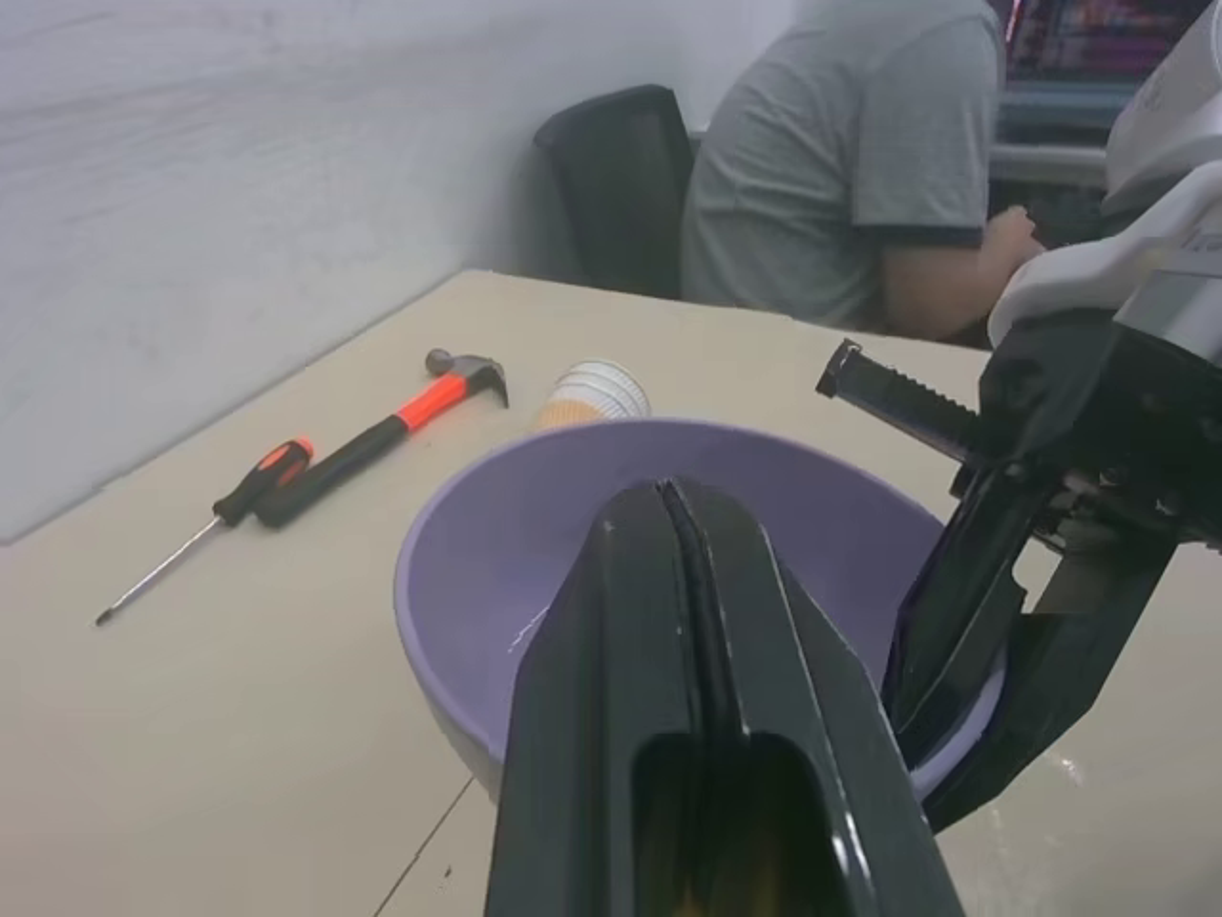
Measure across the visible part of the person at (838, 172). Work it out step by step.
Actual size ~ 33.1 cm
Endpoints: (694, 172), (988, 172)
Size in pixels = 988 - 694 = 294 px
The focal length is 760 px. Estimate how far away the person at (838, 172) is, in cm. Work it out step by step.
Depth = focal length * actual size / size in pixels = 760 * 33.1 / 294 = 85.6 cm
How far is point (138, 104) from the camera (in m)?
0.50
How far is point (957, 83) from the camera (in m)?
0.75
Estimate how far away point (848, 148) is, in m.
0.81
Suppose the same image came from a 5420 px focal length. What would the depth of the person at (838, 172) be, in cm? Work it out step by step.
Depth = focal length * actual size / size in pixels = 5420 * 33.1 / 294 = 610.2 cm
